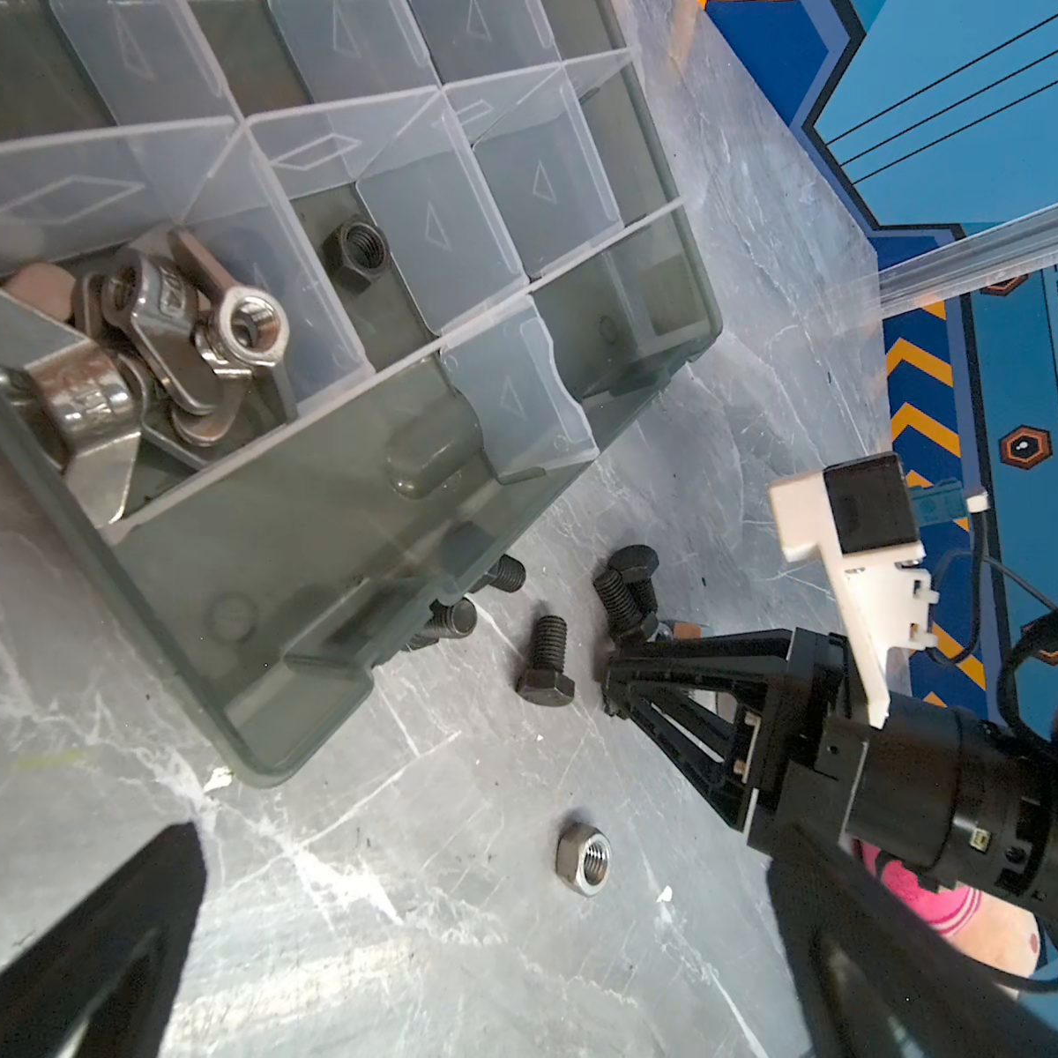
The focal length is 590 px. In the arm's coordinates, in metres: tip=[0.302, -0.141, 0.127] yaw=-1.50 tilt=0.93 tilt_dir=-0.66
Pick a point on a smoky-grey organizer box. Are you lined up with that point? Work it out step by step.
Smoky-grey organizer box: pixel (307, 532)
Spot straight below the gripper: (300, 783)
Error right in the picture ≈ 0.020 m
Error up in the picture ≈ 0.064 m
Picture right, in the arm's axes = (cos(yaw), sin(yaw)) = (cos(-1.50), sin(-1.50)) = (0.071, -0.997)
Picture up, in the arm's axes = (-sin(yaw), cos(yaw)) = (0.997, 0.071)
Move = error right * picture right + error up * picture up = 0.020 * (0.071, -0.997) + 0.064 * (0.997, 0.071) = (0.065, -0.015) m
Target = tip + move = (0.302, -0.141) + (0.065, -0.015) = (0.367, -0.156) m
Length of the move = sqrt(0.065^2 + (-0.015)^2) = 0.067 m
Lined up (within 0.02 m)? 0.067 >= 0.02, so no
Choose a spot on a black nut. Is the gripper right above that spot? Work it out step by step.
Black nut: pixel (355, 252)
Spot straight below the gripper: (300, 783)
Error right in the picture ≈ 0.027 m
Error up in the picture ≈ 0.158 m
Picture right, in the arm's axes = (cos(yaw), sin(yaw)) = (cos(-1.50), sin(-1.50)) = (0.071, -0.997)
Picture up, in the arm's axes = (-sin(yaw), cos(yaw)) = (0.997, 0.071)
Move = error right * picture right + error up * picture up = 0.027 * (0.071, -0.997) + 0.158 * (0.997, 0.071) = (0.159, -0.016) m
Target = tip + move = (0.302, -0.141) + (0.159, -0.016) = (0.461, -0.157) m
Length of the move = sqrt(0.159^2 + (-0.016)^2) = 0.160 m
Lined up (within 0.02 m)? 0.160 >= 0.02, so no
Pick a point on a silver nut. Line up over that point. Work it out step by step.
Silver nut: pixel (584, 856)
Spot straight below the gripper: (300, 783)
Error right in the picture ≈ 0.150 m
Error up in the picture ≈ -0.058 m
Picture right, in the arm's axes = (cos(yaw), sin(yaw)) = (cos(-1.50), sin(-1.50)) = (0.071, -0.997)
Picture up, in the arm's axes = (-sin(yaw), cos(yaw)) = (0.997, 0.071)
Move = error right * picture right + error up * picture up = 0.150 * (0.071, -0.997) + (-0.058) * (0.997, 0.071) = (-0.047, -0.154) m
Target = tip + move = (0.302, -0.141) + (-0.047, -0.154) = (0.255, -0.295) m
Length of the move = sqrt((-0.047)^2 + (-0.154)^2) = 0.161 m
Lined up before the move (within 0.02 m)? 0.161 >= 0.02, so no
